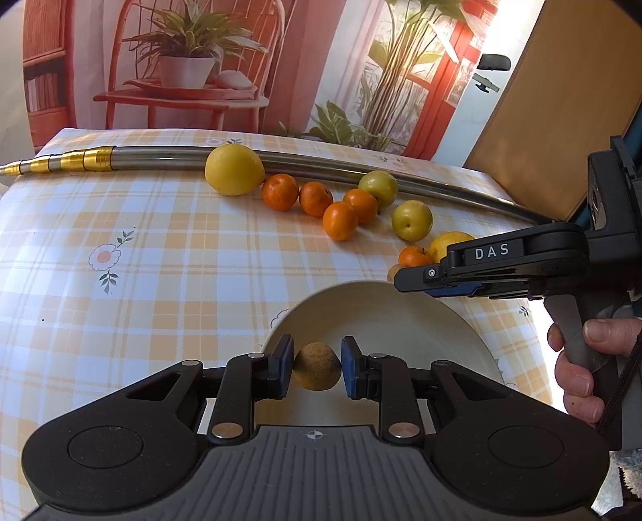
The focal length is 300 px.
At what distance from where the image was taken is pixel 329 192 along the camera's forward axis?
0.30 m

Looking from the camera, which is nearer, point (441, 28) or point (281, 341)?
point (281, 341)

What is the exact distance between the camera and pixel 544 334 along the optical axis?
293 mm

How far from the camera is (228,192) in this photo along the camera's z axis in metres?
0.29

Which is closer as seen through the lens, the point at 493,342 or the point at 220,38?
the point at 493,342

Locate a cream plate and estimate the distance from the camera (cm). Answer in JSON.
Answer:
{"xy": [385, 313], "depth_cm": 23.9}

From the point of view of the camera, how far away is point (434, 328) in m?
0.24

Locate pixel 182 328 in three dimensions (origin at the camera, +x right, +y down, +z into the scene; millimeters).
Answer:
(-95, 41, 198)

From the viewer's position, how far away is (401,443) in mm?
56

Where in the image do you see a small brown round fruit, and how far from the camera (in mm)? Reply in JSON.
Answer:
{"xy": [317, 367], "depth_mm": 135}

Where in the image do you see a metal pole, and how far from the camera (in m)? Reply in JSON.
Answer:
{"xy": [321, 160], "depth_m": 0.350}

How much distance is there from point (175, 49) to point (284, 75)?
27.5 cm

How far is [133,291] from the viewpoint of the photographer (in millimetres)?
203

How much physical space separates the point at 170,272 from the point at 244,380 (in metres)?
0.17

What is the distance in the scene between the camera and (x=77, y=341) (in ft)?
0.53

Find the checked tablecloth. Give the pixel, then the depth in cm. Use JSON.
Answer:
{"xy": [161, 249], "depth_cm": 23.7}

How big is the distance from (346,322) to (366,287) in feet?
0.10

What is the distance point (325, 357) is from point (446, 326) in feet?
0.48

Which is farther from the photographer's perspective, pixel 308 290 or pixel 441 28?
pixel 441 28

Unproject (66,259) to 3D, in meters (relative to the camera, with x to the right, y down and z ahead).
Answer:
(-0.220, -0.011, 0.199)

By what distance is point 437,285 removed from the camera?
0.19 m
